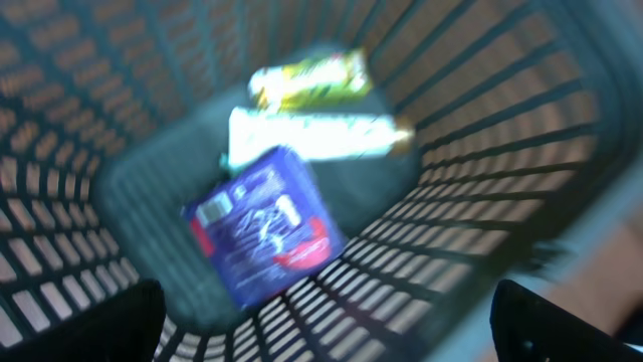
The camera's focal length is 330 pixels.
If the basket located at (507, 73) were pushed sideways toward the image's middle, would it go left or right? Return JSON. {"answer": "left"}
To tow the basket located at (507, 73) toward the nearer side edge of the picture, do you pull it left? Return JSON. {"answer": "no"}
